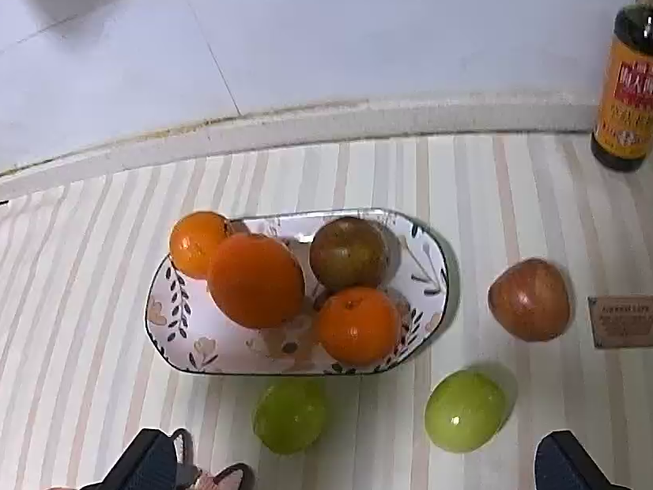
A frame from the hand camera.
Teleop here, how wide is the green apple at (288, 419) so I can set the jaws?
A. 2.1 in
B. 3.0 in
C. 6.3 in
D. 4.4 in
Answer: A
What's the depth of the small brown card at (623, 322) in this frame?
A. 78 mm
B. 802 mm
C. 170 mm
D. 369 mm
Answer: D
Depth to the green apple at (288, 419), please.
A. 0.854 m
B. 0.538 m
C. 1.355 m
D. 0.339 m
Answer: D
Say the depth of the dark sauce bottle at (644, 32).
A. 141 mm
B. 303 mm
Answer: B
